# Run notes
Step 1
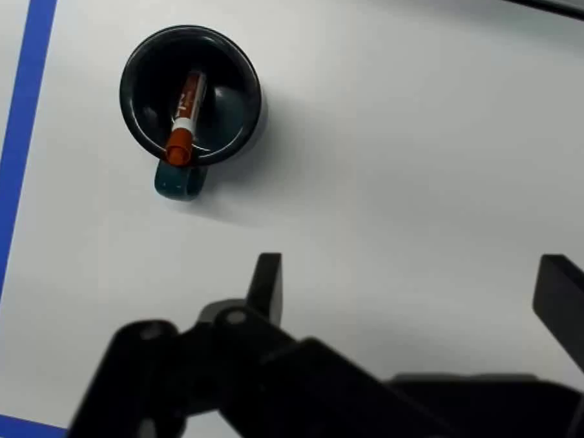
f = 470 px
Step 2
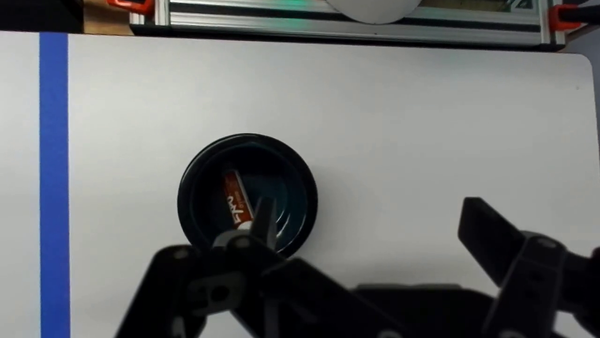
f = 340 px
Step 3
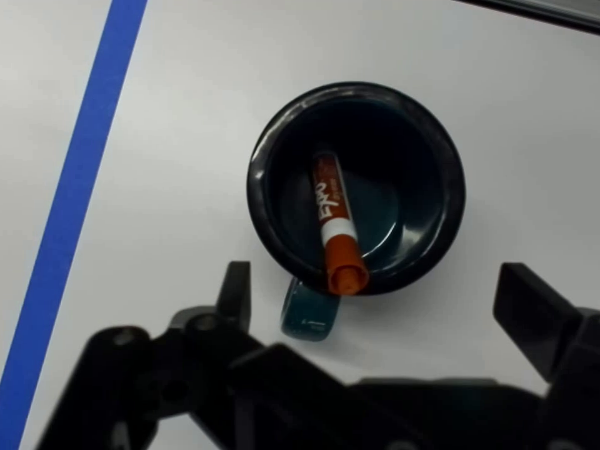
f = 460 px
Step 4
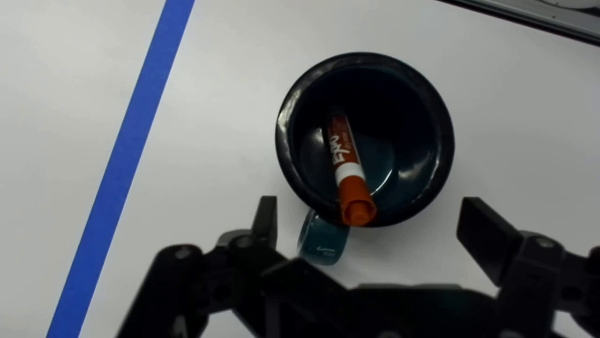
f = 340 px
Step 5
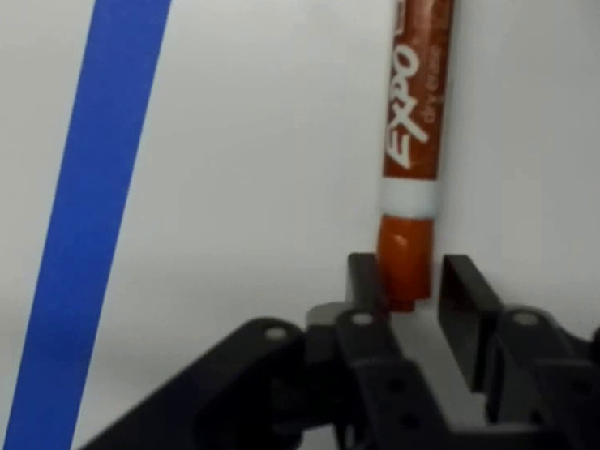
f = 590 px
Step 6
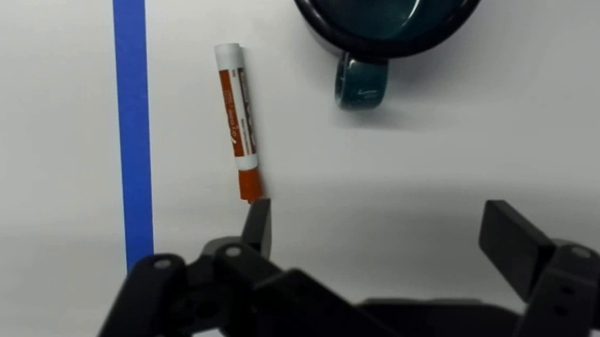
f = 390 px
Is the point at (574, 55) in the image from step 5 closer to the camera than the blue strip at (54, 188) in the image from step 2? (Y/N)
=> Y.
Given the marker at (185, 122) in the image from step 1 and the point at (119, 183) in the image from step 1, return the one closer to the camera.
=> marker at (185, 122) in the image from step 1
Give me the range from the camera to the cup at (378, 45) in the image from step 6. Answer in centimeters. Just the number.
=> 20.3
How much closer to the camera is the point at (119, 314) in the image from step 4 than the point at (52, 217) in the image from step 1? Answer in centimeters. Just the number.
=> 19.3
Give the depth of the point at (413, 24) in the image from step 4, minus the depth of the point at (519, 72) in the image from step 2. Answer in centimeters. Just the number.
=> -11.2
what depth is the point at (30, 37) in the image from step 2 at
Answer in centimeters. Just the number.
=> 31.5
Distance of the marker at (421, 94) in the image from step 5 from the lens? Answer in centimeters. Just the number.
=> 16.4
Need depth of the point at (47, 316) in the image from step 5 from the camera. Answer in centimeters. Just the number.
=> 20.0
